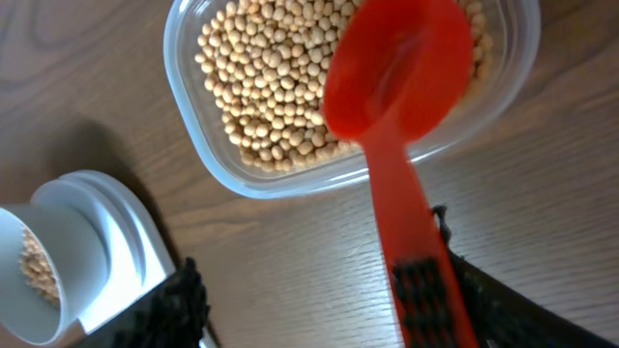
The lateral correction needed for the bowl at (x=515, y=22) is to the right.
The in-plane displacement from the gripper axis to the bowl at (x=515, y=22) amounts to 0.076 m to the right and 0.074 m up.
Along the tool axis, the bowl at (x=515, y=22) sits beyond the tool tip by 0.055 m.
